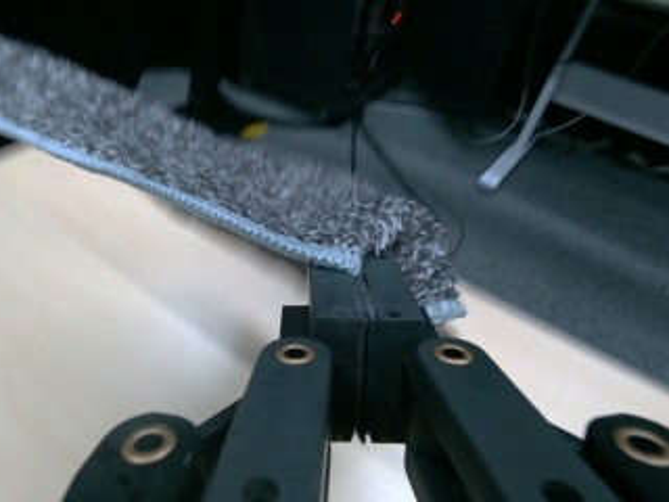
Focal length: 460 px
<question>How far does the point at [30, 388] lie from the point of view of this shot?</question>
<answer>355mm</answer>
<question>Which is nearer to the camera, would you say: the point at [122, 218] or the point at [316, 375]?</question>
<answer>The point at [316, 375]</answer>
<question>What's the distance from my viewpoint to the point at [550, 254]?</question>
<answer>1548mm</answer>
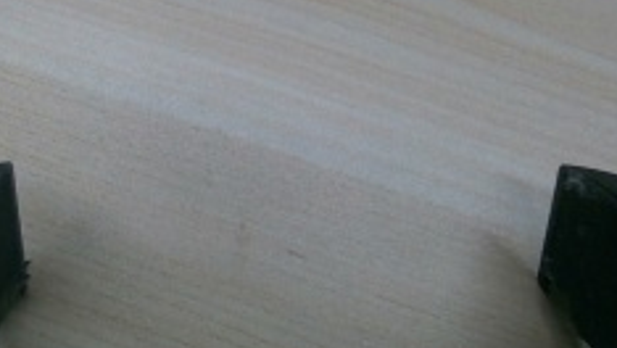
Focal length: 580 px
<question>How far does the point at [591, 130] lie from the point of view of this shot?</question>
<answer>122mm</answer>
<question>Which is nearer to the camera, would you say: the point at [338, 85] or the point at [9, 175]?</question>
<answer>The point at [9, 175]</answer>
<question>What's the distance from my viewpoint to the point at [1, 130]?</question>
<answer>106mm</answer>
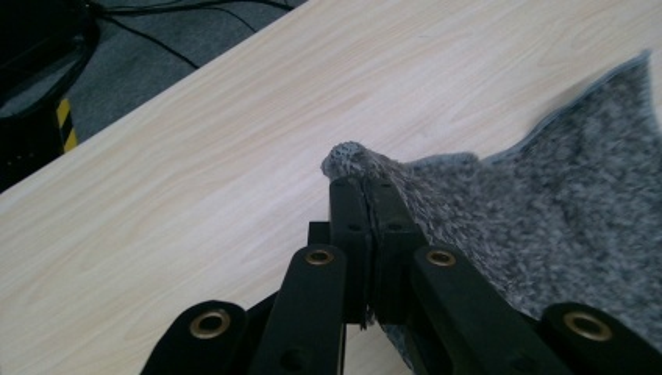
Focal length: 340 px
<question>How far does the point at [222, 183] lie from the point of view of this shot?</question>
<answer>263mm</answer>
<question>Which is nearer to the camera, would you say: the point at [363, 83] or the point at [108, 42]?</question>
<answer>The point at [363, 83]</answer>
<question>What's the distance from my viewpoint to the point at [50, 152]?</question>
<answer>1157mm</answer>
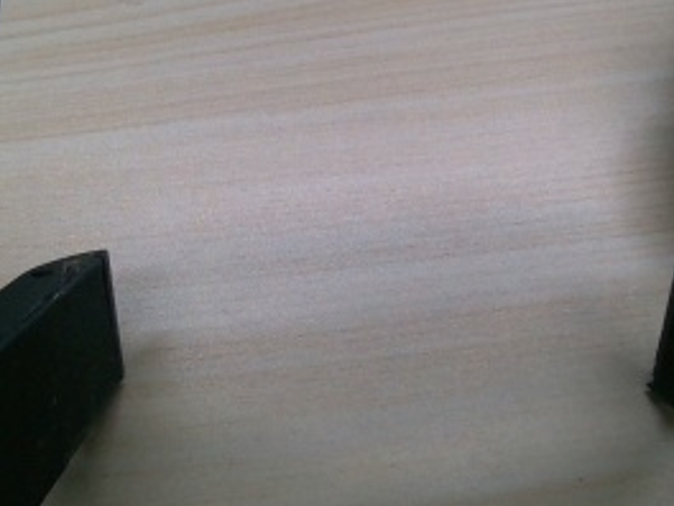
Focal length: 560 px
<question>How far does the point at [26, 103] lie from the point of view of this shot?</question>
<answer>137mm</answer>
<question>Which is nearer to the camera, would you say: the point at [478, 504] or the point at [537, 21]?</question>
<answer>The point at [478, 504]</answer>
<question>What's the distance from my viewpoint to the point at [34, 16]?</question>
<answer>149mm</answer>
